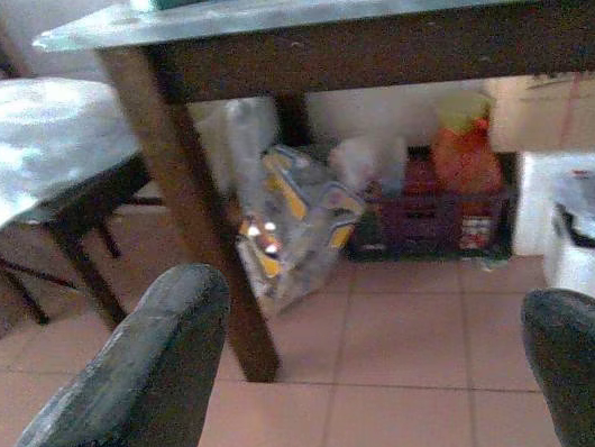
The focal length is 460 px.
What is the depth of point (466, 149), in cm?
103.1
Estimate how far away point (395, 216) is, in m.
1.12
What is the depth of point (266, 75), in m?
0.53
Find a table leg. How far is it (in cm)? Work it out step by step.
Location: (172, 152)
Opposite edges: (175, 219), (219, 201)
Size in pixels = sqrt((219 - 175)^2 + (219 - 201)^2) = 48 px
Real size: about 6.8 cm
Depth = focal length * real size / size in pixels = 460 * 6.8 / 48 = 65.2 cm
